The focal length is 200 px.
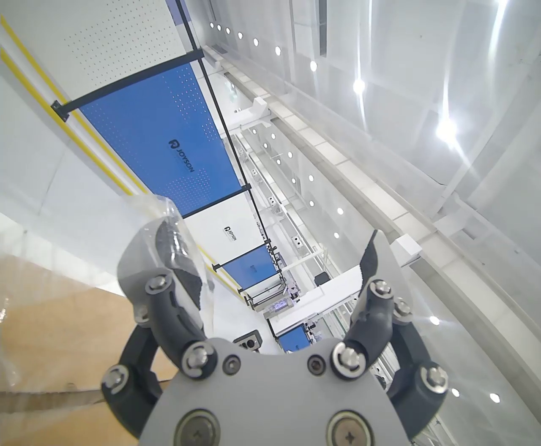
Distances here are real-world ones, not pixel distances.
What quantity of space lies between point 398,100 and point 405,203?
319.5 centimetres

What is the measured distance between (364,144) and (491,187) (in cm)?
399.3

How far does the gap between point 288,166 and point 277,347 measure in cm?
754.5

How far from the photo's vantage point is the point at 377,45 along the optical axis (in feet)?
18.190

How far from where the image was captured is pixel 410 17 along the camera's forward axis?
4.470 metres

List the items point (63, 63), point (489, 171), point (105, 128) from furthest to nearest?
point (489, 171), point (105, 128), point (63, 63)

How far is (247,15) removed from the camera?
930.1 centimetres

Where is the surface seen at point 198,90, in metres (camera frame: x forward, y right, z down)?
(1.669, -0.656, -1.130)

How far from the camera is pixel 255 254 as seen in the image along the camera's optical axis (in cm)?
372.0

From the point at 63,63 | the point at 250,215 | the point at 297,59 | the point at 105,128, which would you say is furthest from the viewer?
the point at 297,59

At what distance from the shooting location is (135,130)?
67.14 inches

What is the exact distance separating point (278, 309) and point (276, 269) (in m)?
2.350

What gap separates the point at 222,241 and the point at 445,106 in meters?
6.340

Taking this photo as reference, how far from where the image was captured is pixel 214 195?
2.474 metres

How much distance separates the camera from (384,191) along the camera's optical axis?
23.137ft

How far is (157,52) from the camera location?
1.404 metres

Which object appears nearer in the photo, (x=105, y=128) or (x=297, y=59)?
(x=105, y=128)

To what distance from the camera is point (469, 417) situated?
4.965 metres

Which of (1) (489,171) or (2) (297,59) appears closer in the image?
(1) (489,171)

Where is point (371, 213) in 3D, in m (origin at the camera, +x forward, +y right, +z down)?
(7.187, 3.417, -0.355)

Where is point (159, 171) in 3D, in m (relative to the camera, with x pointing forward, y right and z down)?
(2.035, -1.187, -0.533)

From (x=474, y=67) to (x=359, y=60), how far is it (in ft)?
11.117

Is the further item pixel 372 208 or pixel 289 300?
pixel 372 208
